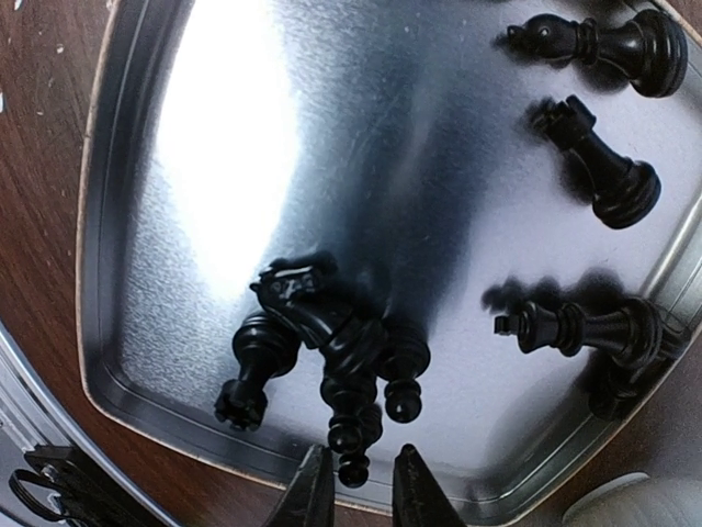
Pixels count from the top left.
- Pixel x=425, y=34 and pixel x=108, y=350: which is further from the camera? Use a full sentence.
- From the camera's viewpoint, the farther of pixel x=425, y=34 and pixel x=108, y=350 is pixel x=108, y=350.
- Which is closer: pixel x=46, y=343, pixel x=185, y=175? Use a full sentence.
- When pixel x=46, y=343 and pixel x=185, y=175 are compared by distance to the camera, the closer is pixel x=185, y=175.
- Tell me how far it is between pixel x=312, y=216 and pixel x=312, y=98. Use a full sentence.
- As the crow flies, pixel x=312, y=216 to pixel x=312, y=98 is 2.6 cm.
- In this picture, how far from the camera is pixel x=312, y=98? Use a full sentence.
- Measured from the camera, pixel x=312, y=98 is 7.2 cm away.
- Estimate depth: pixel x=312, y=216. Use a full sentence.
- In this image, the depth of pixel x=312, y=216 is roughly 8.4 cm.
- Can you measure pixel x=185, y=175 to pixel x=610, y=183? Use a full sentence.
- Pixel x=610, y=183 lies at a distance from pixel x=185, y=175 of about 9.5 cm.
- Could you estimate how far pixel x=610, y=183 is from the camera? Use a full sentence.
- The z-distance from the camera to pixel x=610, y=183 is 6.5 cm.
